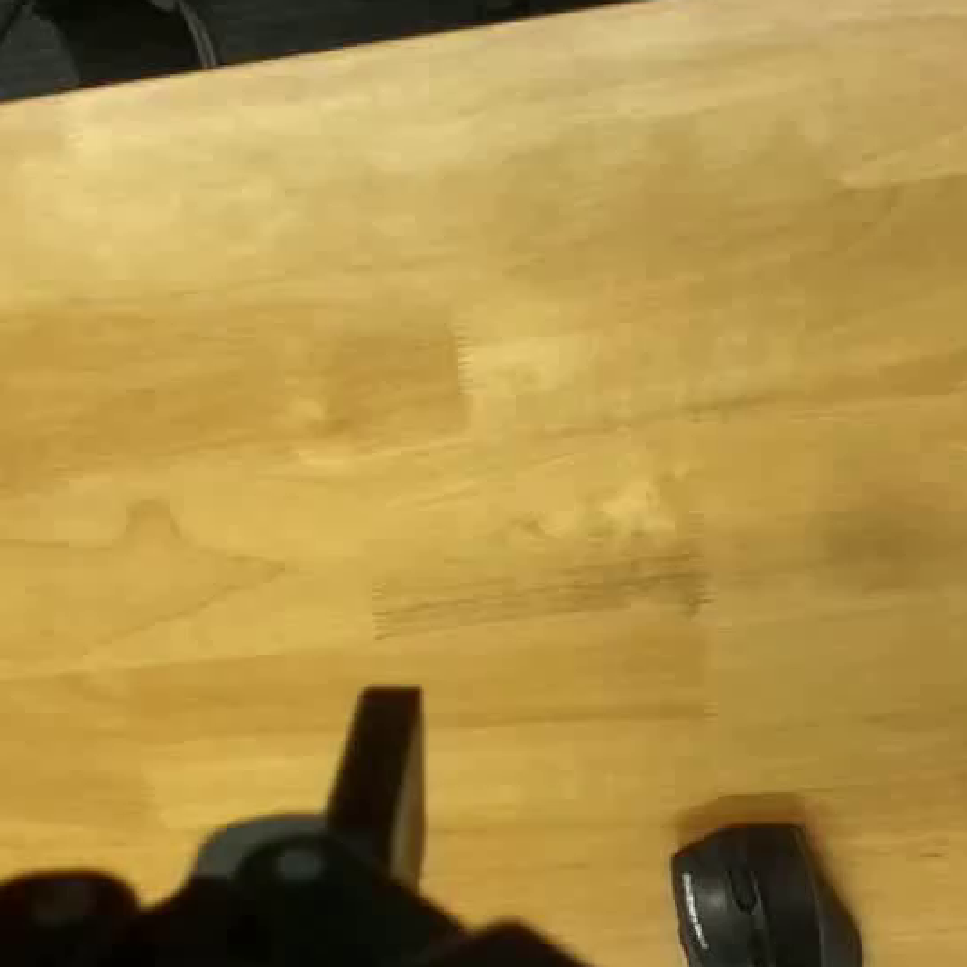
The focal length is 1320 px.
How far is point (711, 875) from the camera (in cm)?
54.1
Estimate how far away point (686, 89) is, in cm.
46.4
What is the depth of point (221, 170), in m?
0.491
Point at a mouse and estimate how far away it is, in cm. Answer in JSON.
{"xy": [769, 931], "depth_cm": 53.5}
